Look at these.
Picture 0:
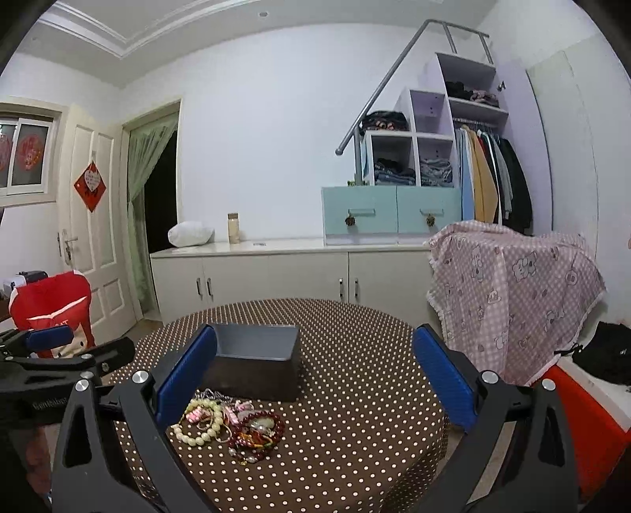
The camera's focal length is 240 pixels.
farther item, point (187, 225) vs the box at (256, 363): point (187, 225)
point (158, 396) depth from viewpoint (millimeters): 60
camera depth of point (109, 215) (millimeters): 1569
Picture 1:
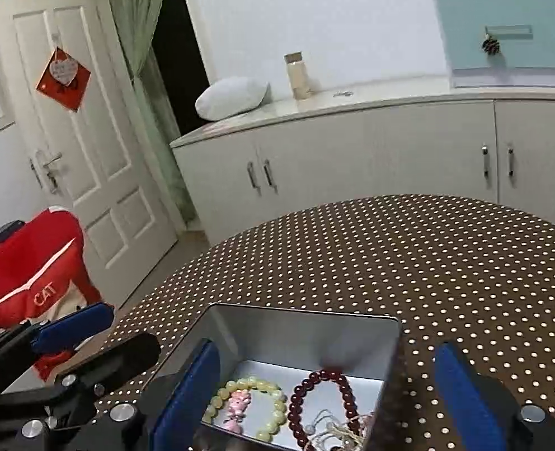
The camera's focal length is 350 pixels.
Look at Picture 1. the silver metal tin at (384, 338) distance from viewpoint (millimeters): 192
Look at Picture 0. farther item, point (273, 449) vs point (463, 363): point (273, 449)
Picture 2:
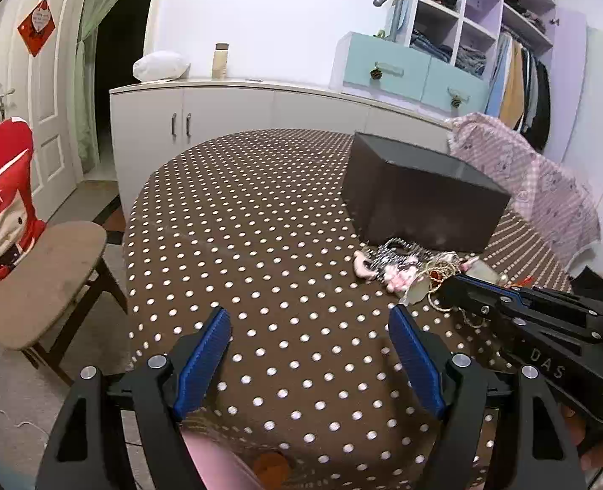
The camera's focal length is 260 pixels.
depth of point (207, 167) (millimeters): 277
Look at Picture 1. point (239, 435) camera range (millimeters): 143
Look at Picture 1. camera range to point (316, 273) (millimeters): 360
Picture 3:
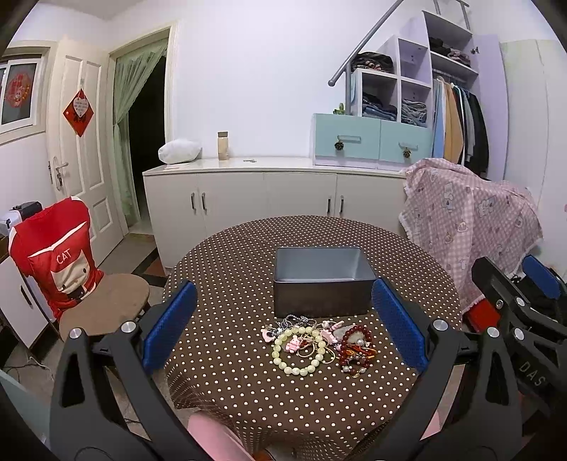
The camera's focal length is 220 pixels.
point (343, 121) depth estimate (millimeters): 1053
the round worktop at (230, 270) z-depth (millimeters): 400
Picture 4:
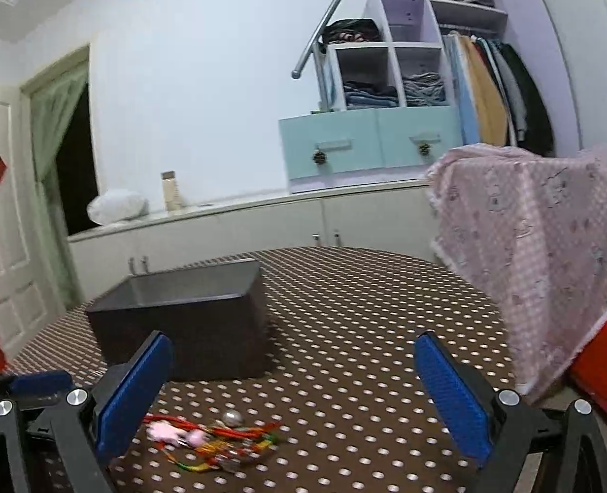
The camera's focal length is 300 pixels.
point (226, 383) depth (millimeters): 205
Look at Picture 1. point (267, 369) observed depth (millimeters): 258
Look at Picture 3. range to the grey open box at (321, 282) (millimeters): 267
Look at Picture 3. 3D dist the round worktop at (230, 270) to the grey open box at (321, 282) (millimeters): 200
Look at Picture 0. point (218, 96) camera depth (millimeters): 1463
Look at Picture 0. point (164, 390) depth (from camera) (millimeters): 64
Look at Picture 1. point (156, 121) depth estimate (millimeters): 2295
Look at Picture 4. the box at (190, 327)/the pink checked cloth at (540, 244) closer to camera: box
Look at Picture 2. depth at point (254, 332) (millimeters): 124
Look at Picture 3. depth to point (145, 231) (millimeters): 2053
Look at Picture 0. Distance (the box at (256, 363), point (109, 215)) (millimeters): 2251
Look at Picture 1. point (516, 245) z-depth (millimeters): 289
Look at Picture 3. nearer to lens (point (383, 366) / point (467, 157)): point (383, 366)
